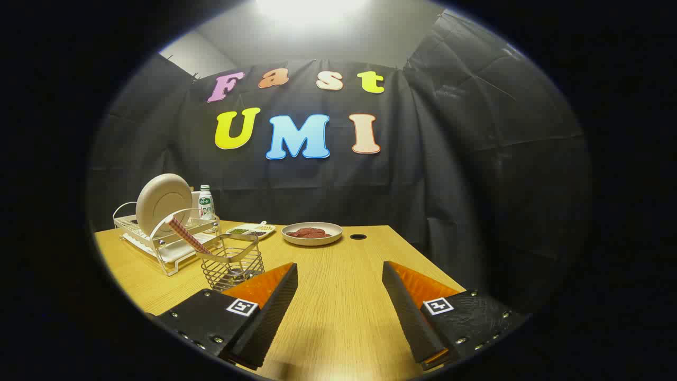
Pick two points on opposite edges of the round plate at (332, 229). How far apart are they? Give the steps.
Actual span: about 19.0 cm
Opposite edges: (282, 234), (341, 234)
Span in the image = 341 - 282 = 59 px
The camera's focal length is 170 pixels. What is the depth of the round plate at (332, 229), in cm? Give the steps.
Depth = focal length * actual span / span in the image = 170 * 19.0 / 59 = 54.7 cm
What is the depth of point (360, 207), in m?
0.91
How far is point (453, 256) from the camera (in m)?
0.65
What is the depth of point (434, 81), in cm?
66.0
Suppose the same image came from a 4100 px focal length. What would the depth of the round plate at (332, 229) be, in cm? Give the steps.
Depth = focal length * actual span / span in the image = 4100 * 19.0 / 59 = 1320.3 cm
